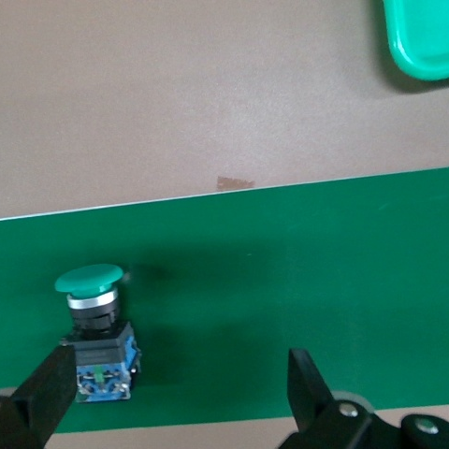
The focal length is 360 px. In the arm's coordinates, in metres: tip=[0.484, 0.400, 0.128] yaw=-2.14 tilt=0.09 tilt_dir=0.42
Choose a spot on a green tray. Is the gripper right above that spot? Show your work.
Green tray: pixel (442, 39)
Where the gripper would land: (198, 313)
Gap right in the picture ≈ 0.181 m
Gap up in the picture ≈ 0.189 m
Picture right, in the arm's axes = (cos(yaw), sin(yaw)) = (cos(-2.14), sin(-2.14)) = (-0.539, -0.842)
Picture up, in the arm's axes = (-sin(yaw), cos(yaw)) = (0.842, -0.539)
Move = gap right × picture right + gap up × picture up = 0.181 × (-0.539, -0.842) + 0.189 × (0.842, -0.539) = (0.062, -0.254) m
New position = tip + move = (0.484, 0.400) + (0.062, -0.254) = (0.546, 0.146) m
Length of the move = √(0.062² + (-0.254)²) = 0.261 m
Lined up (within 0.02 m)? 0.261 ≥ 0.02, so no
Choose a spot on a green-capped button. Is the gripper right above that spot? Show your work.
Green-capped button: pixel (91, 281)
Where the gripper would land: (198, 313)
Gap right in the picture ≈ -0.060 m
Gap up in the picture ≈ 0.026 m
Picture right, in the arm's axes = (cos(yaw), sin(yaw)) = (cos(-2.14), sin(-2.14)) = (-0.539, -0.842)
Picture up, in the arm's axes = (-sin(yaw), cos(yaw)) = (0.842, -0.539)
Move = gap right × picture right + gap up × picture up = -0.060 × (-0.539, -0.842) + 0.026 × (0.842, -0.539) = (0.054, 0.037) m
New position = tip + move = (0.484, 0.400) + (0.054, 0.037) = (0.538, 0.437) m
Length of the move = √(0.054² + 0.037²) = 0.065 m
Lined up (within 0.02 m)? 0.065 ≥ 0.02, so no
